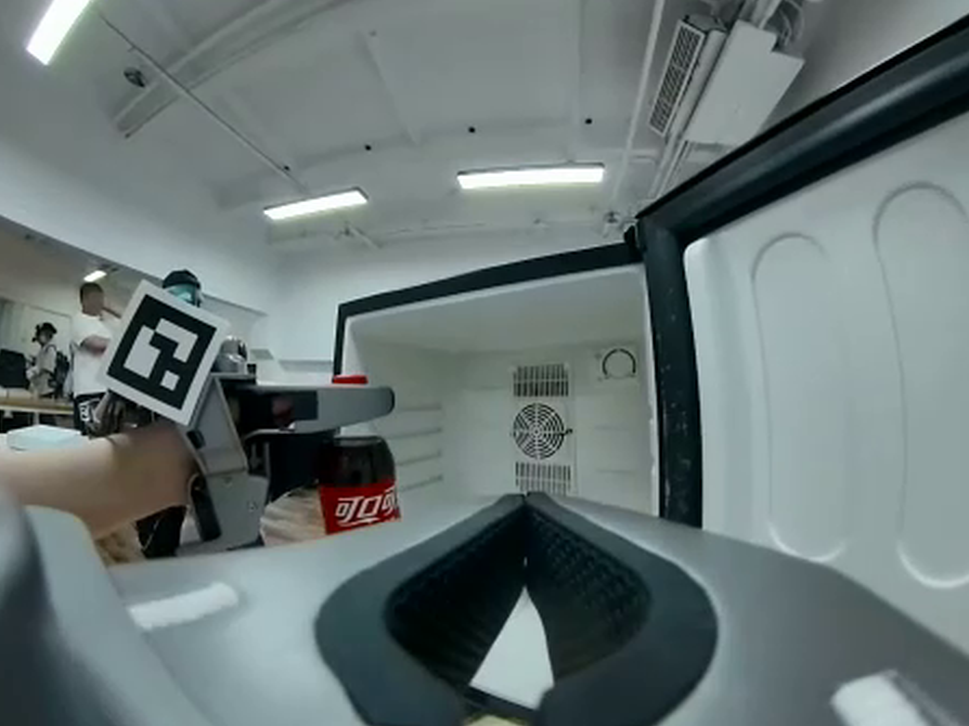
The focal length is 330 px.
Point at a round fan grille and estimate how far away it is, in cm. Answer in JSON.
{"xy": [540, 434], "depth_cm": 47.0}
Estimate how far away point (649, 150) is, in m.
2.852
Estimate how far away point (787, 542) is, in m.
0.108
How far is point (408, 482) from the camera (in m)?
0.456
